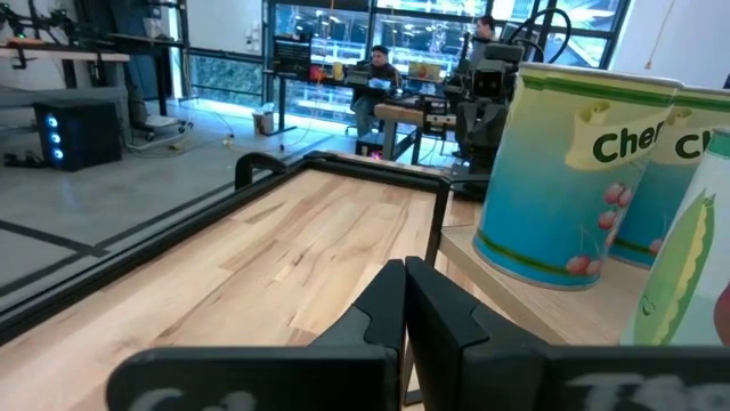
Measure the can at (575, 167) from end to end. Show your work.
Physical size ≈ 9.7 cm
Edges: (544, 284), (601, 70)
Size in the image = √((601 - 544)² + (284 - 70)²) = 221 px
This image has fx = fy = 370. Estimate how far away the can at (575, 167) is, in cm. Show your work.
Distance = focal length · physical size / size in the image = 370 · 9.7 / 221 = 16.2 cm
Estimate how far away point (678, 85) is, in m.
0.146
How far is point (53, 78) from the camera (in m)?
3.224
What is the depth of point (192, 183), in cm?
298.5
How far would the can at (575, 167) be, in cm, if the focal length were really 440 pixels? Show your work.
Distance = focal length · physical size / size in the image = 440 · 9.7 / 221 = 19.3 cm
